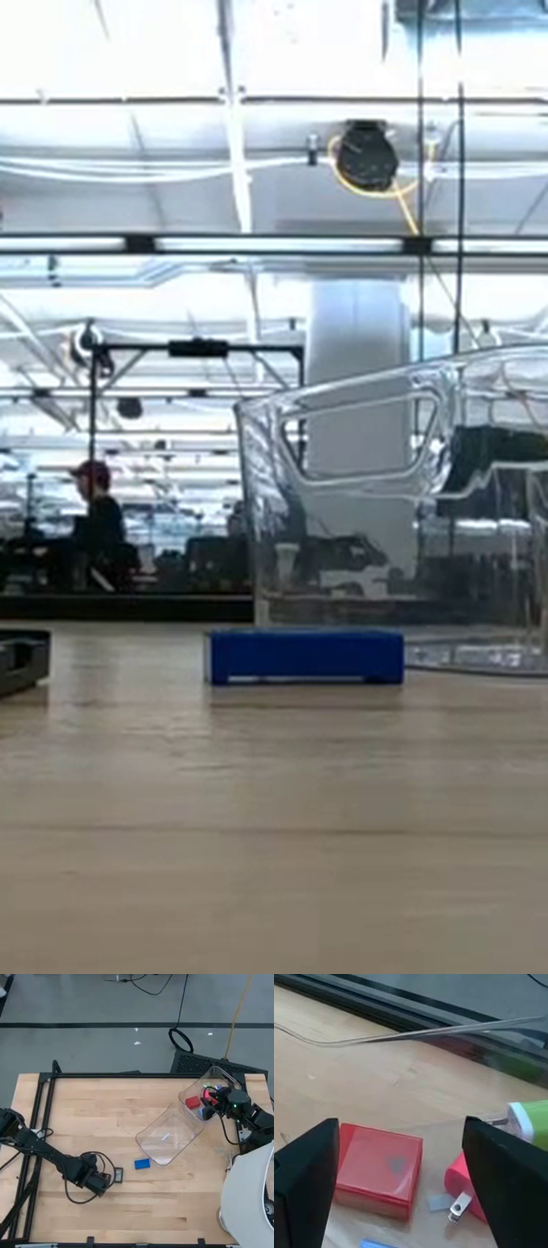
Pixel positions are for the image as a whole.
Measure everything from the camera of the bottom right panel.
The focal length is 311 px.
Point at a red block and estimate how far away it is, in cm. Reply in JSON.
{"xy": [378, 1171], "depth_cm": 18.3}
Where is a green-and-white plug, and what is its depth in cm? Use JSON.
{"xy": [541, 1123], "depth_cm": 18.5}
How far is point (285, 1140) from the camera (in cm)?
23.8
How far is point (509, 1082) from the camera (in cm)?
25.4
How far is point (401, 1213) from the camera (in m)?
0.181
